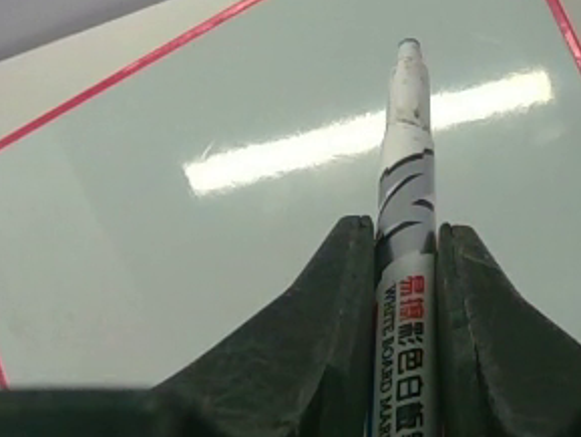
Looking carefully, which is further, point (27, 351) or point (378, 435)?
point (27, 351)

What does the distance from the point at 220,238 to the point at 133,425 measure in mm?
488

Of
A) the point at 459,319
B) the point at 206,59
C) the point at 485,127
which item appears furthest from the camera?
the point at 206,59

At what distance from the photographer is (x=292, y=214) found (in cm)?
50.2

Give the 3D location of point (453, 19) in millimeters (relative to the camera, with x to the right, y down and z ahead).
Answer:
(88, -107, 456)

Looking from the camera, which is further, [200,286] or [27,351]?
[27,351]

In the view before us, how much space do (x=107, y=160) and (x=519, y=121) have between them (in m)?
0.253

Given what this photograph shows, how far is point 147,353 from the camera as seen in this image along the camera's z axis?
0.546 m

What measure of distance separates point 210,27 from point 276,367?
45.3cm

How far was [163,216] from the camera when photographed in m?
0.537

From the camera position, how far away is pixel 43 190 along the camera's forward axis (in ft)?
1.882

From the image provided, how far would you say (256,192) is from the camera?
0.510 metres

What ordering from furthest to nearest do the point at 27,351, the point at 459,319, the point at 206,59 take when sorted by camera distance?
the point at 27,351 → the point at 206,59 → the point at 459,319

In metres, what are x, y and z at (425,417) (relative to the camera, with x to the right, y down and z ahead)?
(0.017, 0.025, 0.110)

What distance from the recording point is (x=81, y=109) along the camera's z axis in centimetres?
55.8

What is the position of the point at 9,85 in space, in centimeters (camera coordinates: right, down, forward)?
(-29.8, -14.5, 98.4)

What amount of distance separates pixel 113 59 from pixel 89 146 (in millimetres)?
358

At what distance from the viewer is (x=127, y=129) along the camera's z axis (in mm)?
544

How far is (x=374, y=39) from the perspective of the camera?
0.476 metres

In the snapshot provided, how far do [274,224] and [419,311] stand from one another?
0.385 m

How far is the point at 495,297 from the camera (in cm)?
10.3

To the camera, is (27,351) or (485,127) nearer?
(485,127)

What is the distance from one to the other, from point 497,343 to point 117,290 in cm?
48.2
